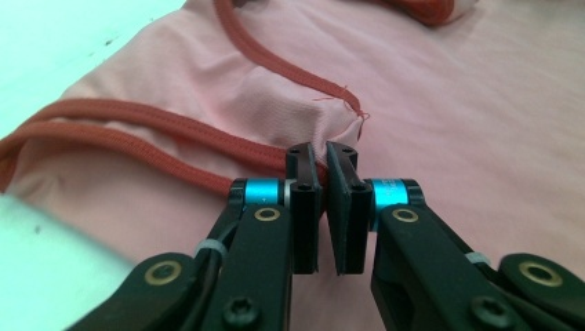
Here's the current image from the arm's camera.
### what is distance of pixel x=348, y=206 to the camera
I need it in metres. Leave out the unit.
0.081

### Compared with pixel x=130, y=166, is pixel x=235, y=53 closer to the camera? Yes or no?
No.

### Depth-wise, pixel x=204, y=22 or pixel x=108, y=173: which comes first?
pixel x=108, y=173

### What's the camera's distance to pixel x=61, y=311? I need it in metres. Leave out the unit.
0.102

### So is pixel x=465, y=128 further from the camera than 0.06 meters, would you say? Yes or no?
Yes.

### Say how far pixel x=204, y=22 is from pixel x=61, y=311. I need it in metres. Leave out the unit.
0.154

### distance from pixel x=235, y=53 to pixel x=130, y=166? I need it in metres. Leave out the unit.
0.087

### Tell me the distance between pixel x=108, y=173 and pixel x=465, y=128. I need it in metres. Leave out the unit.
0.165

